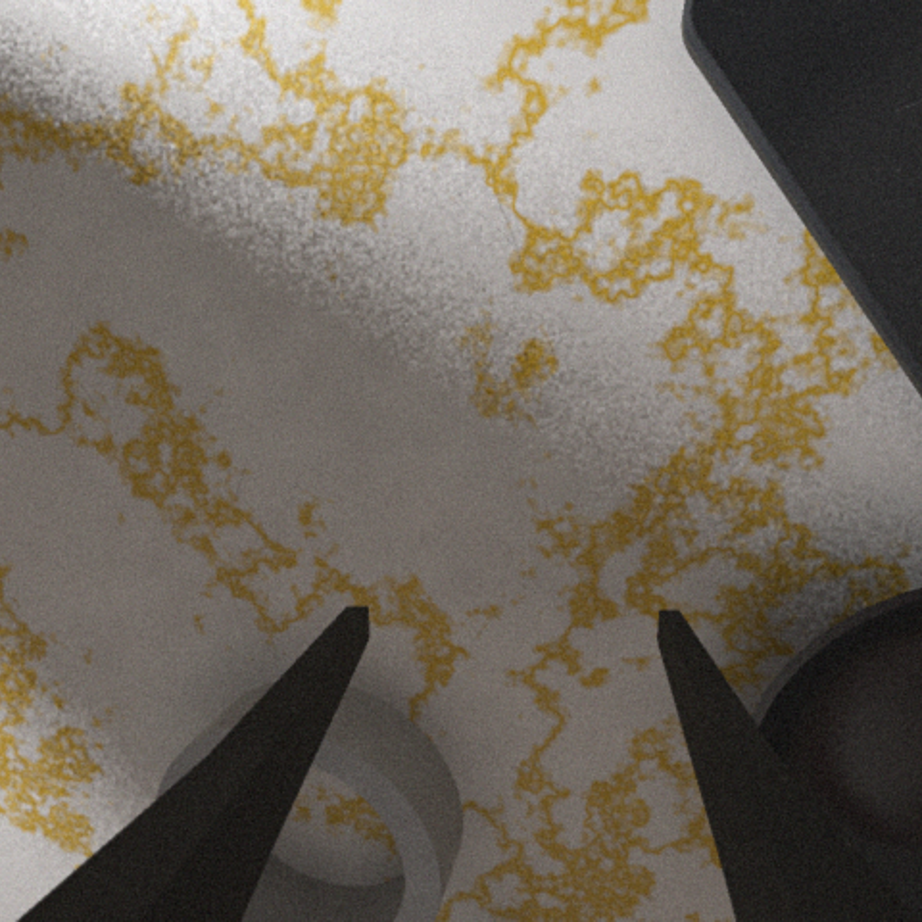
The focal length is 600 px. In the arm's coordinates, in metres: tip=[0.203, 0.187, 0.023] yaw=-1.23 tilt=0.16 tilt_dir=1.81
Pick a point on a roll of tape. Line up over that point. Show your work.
Roll of tape: at (390, 782)
Going straight down, the gripper lands at: (530, 581)
Gap right in the picture ≈ -0.038 m
Gap up in the picture ≈ -0.057 m
Picture right, in the arm's axes = (cos(yaw), sin(yaw)) = (cos(-1.23), sin(-1.23)) = (0.334, -0.942)
Picture up, in the arm's axes = (-sin(yaw), cos(yaw)) = (0.942, 0.334)
Move = gap right * picture right + gap up * picture up = -0.038 * (0.334, -0.942) + (-0.057) * (0.942, 0.334) = (-0.066, 0.017) m
Goal = tip + move = (0.203, 0.187) + (-0.066, 0.017) = (0.137, 0.204) m
Length of the move = sqrt((-0.066)^2 + 0.017^2) = 0.068 m
Lined up before moving (within 0.02 m)? 0.068 >= 0.02, so no
